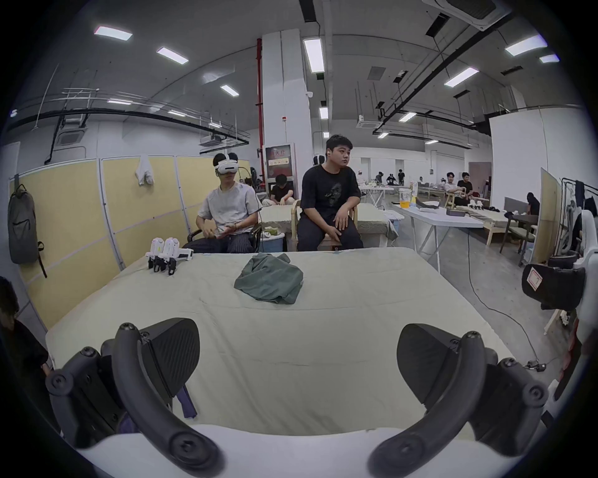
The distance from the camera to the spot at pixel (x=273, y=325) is 0.50 metres.
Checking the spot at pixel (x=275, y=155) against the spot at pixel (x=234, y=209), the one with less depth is the spot at pixel (x=234, y=209).
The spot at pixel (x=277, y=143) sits 3.61 metres from the camera.
